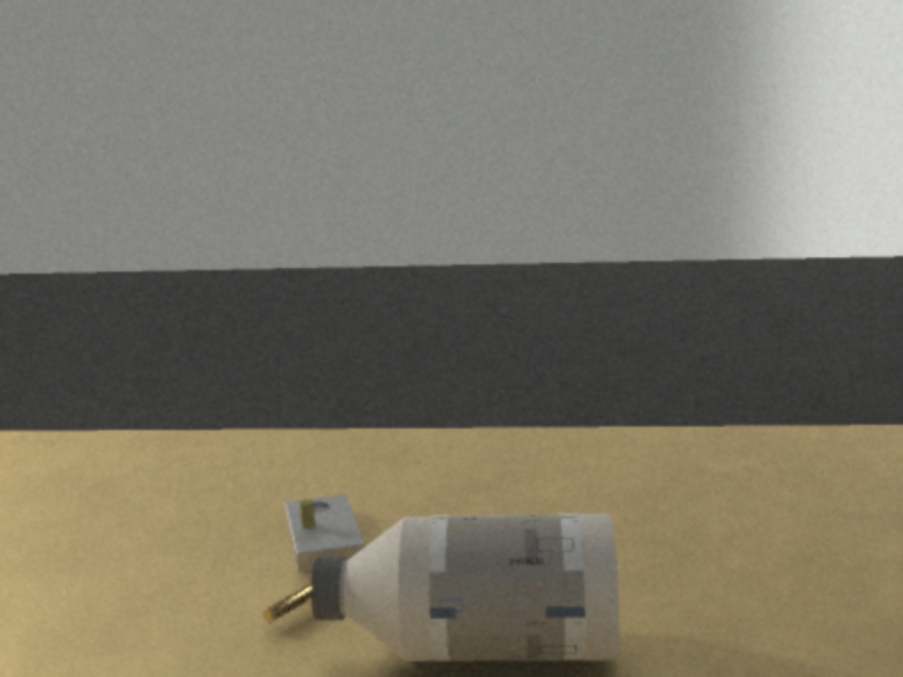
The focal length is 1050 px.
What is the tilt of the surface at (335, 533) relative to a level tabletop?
0 deg
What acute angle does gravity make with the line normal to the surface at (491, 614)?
83 deg
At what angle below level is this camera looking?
15 deg
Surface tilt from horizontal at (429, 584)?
59 deg
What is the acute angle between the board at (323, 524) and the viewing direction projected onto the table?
13 deg
